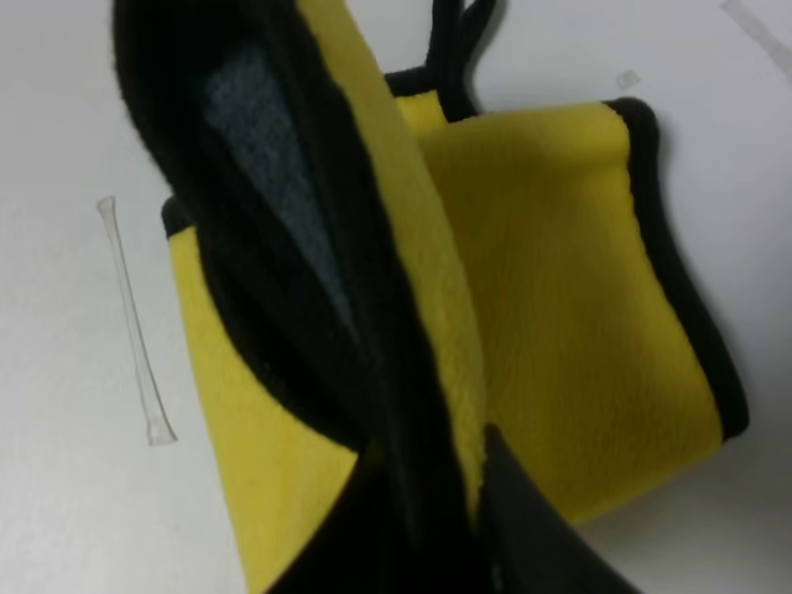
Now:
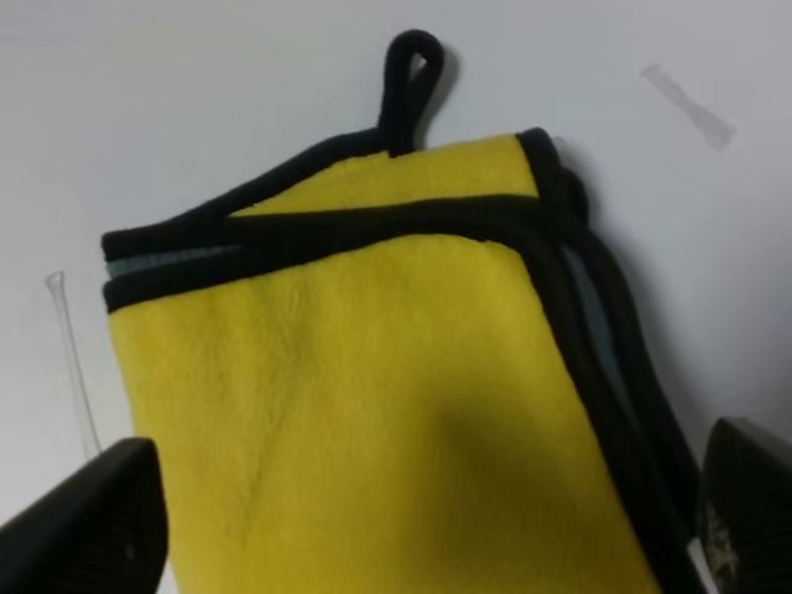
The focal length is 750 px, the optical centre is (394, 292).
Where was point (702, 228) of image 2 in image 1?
[781, 174]
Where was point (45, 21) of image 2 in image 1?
out of view
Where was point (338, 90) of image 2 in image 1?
[402, 18]
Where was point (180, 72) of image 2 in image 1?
out of view
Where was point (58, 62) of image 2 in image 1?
out of view
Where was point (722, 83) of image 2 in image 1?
out of view
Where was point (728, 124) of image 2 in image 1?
out of view
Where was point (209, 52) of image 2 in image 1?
out of view
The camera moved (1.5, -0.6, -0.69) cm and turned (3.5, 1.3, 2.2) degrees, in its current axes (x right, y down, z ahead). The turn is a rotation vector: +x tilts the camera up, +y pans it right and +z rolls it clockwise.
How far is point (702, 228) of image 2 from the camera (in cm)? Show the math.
Match in image 1: (781, 174)
Lens distortion: small
With the camera's turn undone = (781, 174) rotated by (-3.5, -1.3, -2.2) degrees = (753, 207)
Parallax in x = 753 − 702 = 51 px
Pixels from centre = 753 − 394 = 359 px
Depth = (focal length × move right − pixels from centre × move ahead) / parallax = (750 × 1.5 − 359 × (-0.69)) / 51 = (1125 − (-247.71)) / 51 = 1372.71 / 51 = 26.9 cm
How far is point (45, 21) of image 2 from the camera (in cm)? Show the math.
Match in image 1: out of view, so can't triangulate
Depth by eye ≈ 32.0 cm
